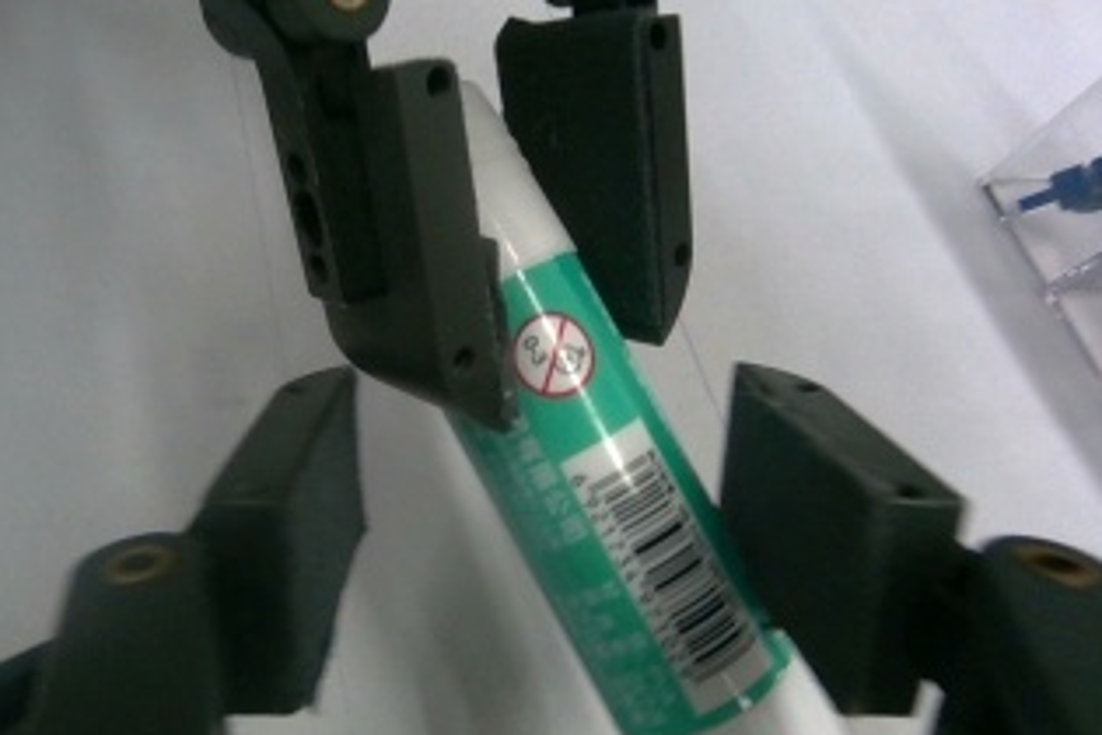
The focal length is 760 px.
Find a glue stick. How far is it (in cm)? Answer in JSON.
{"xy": [729, 726], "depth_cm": 7.5}
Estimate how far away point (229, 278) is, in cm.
15.7
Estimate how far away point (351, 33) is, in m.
0.068
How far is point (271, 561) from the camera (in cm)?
6.9
